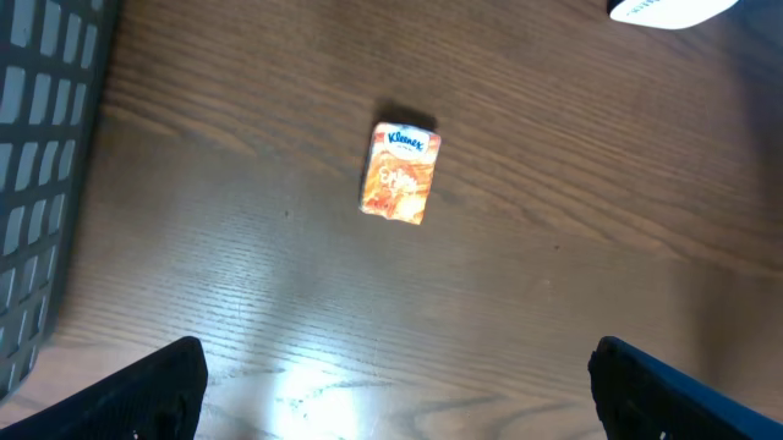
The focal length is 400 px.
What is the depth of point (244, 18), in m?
0.301
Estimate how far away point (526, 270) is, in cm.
38.7
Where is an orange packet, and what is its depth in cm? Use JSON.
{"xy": [406, 146], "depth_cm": 31.1}
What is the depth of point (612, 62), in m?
0.366
